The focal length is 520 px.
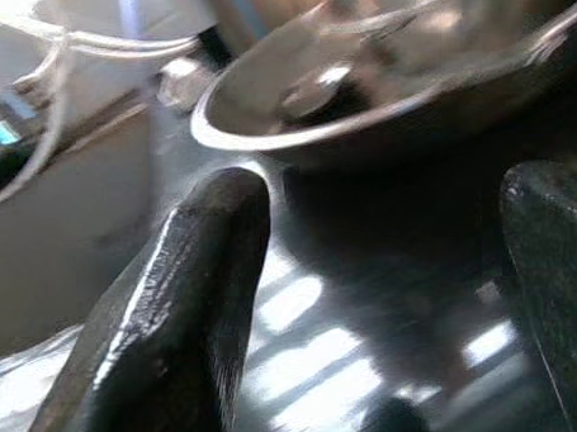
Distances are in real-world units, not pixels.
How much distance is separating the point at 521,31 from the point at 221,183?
0.123 meters

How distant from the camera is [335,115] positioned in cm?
22.0

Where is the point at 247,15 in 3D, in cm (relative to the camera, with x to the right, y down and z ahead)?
(-2.7, -13.3, 33.1)

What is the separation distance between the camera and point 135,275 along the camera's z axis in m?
0.064

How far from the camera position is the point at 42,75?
0.372 meters

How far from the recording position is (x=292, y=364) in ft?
0.429

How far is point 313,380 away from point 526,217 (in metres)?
0.066

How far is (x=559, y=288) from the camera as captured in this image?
7.4 centimetres

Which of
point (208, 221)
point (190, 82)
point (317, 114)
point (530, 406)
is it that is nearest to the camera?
point (208, 221)

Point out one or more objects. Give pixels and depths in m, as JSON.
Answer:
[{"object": "wide steel bowl", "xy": [420, 67], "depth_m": 0.184}]

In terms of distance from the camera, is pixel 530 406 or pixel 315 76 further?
pixel 315 76

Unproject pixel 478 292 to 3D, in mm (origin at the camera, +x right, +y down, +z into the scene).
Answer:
(45, 18, 118)

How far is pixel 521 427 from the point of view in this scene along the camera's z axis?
0.089 meters

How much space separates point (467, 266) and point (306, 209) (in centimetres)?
7.2

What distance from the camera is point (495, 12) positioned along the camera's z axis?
0.149m

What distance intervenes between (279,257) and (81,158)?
0.316 meters

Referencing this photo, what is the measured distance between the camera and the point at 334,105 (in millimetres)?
223

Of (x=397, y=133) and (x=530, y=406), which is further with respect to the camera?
(x=397, y=133)
